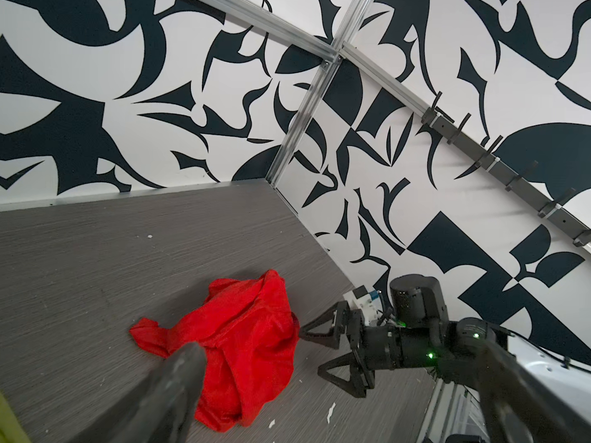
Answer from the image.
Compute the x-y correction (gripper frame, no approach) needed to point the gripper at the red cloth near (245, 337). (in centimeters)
It's 13.6 cm to the left and 28.4 cm down in the gripper's frame.

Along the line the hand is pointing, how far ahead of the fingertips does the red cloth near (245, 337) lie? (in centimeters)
Around 23.8 cm forward.

